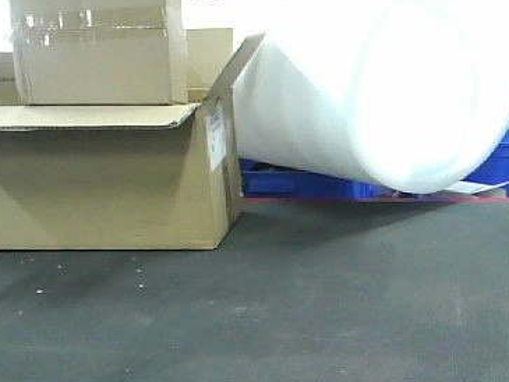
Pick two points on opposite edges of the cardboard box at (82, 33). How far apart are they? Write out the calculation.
True size ≈ 24.9 cm
Edges: (13, 33), (183, 33)
Size in the image = 183 - 13 = 170 px
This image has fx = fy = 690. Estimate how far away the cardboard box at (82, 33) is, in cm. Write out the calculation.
Depth = focal length × true size / size in the image = 690 × 24.9 / 170 = 101.1 cm
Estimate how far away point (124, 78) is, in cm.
105.2
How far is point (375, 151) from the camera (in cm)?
116.4
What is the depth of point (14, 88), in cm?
112.2
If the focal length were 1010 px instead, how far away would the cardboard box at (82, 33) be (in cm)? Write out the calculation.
Depth = focal length × true size / size in the image = 1010 × 24.9 / 170 = 147.9 cm
